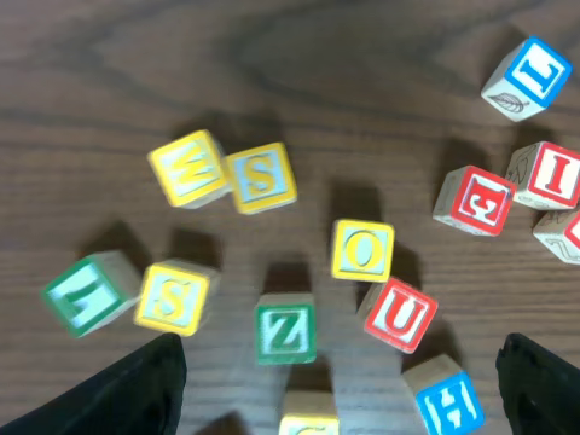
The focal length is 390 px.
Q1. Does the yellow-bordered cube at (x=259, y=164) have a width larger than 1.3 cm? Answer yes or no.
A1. Yes.

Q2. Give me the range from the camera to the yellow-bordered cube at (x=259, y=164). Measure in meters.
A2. 0.198 m.

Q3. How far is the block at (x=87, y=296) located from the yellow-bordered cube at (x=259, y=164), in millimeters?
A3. 105 mm.

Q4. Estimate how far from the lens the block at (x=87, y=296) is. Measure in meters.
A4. 0.189 m.

